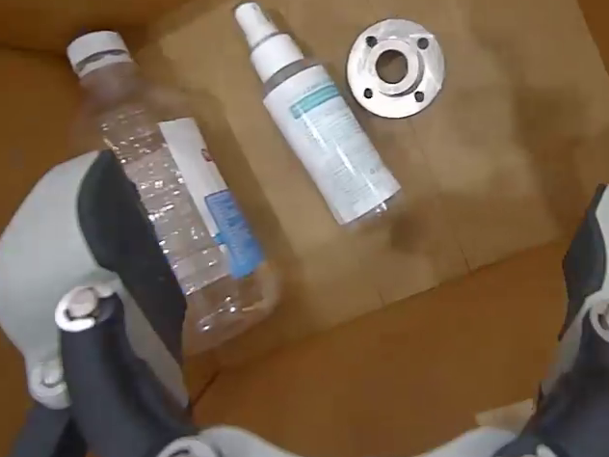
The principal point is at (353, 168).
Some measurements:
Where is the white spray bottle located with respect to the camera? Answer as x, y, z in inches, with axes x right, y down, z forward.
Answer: (-0.9, -1.0, 9.5)
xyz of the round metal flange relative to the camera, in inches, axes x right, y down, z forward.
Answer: (0.8, -2.3, 10.6)
